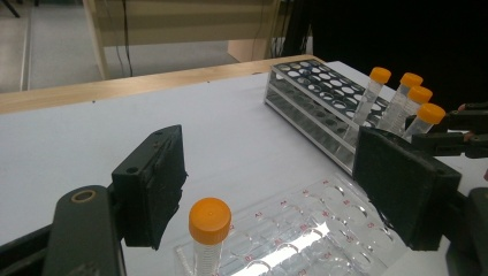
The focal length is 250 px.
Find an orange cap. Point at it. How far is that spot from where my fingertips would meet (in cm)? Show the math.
Where the fingertips would meet: pixel (266, 142), depth ~ 11.2 cm
Orange cap: pixel (208, 225), depth ~ 11.7 cm
Ahead = object depth - fingertip depth = 11.7 - 11.2 = 0.5 cm
Right of the fingertips ~ -2.6 cm
Down from the fingertips ~ 3.9 cm
Total distance = sqrt(ahead**2 + right**2 + down**2) = sqrt(0.5**2 + (-2.6)**2 + 3.9**2) = 4.7 cm
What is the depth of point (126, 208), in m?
0.069
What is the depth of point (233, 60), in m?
2.298
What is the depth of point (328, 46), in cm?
146.7
